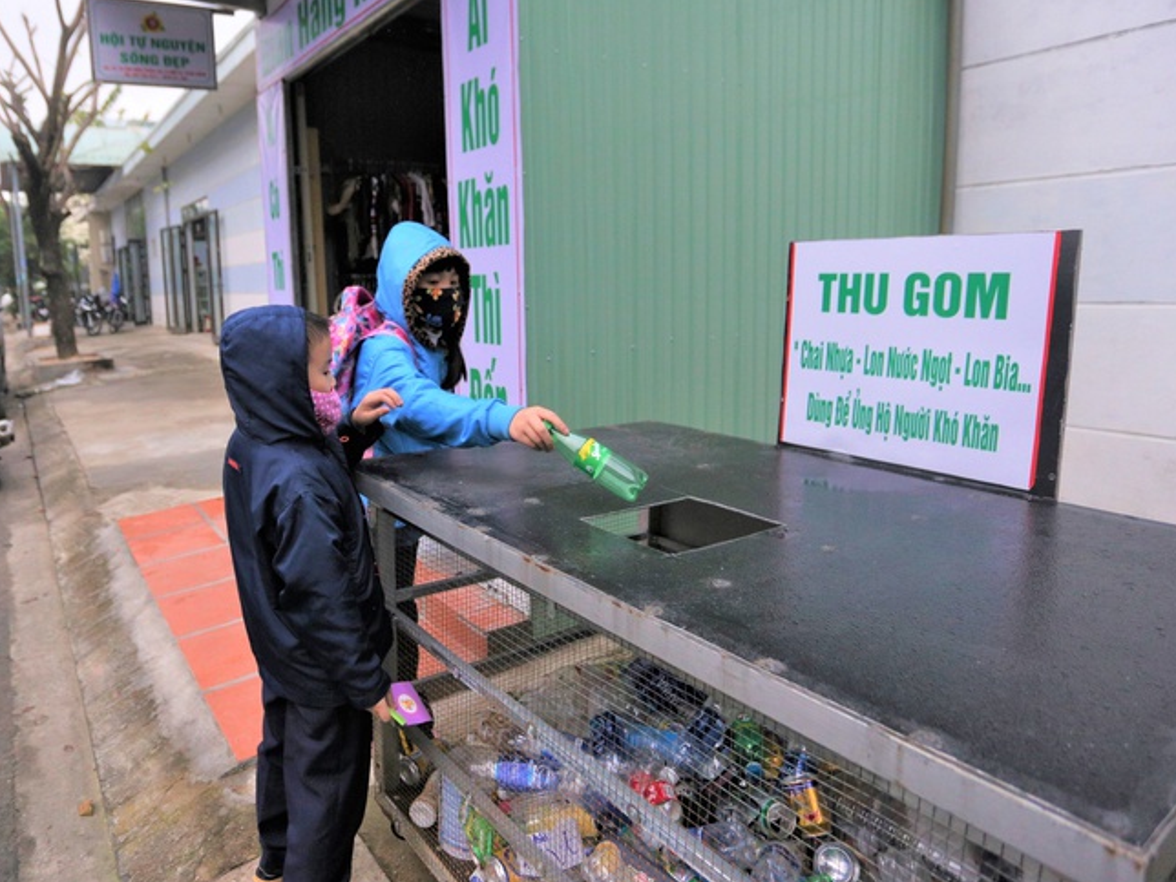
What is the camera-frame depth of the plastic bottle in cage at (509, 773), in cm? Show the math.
Edges: (473, 772), (559, 776)
Actual size parallel to the image plane ≈ 19.7 cm
Apparent size = √((559 − 473)² + (776 − 772)²) = 86 px
Focal length ≈ 780 px
Distance = focal length × actual size ÷ apparent size = 780 × 19.7 ÷ 86 = 178.7 cm
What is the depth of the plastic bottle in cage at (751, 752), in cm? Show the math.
Edges: (727, 730), (780, 769)
Actual size parallel to the image plane ≈ 12.0 cm
Apparent size = √((780 − 727)² + (769 − 730)²) = 66 px
Distance = focal length × actual size ÷ apparent size = 780 × 12.0 ÷ 66 = 141.8 cm
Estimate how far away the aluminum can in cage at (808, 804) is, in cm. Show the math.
Edges: (795, 773), (818, 836)
Actual size parallel to the image plane ≈ 11.3 cm
Apparent size = √((818 − 795)² + (836 − 773)²) = 67 px
Distance = focal length × actual size ÷ apparent size = 780 × 11.3 ÷ 67 = 131.6 cm
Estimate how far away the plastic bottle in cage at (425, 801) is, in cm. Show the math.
Edges: (434, 771), (428, 828)
Actual size parallel to the image plane ≈ 15.7 cm
Apparent size = √((434 − 428)² + (828 − 771)²) = 57 px
Distance = focal length × actual size ÷ apparent size = 780 × 15.7 ÷ 57 = 214.8 cm
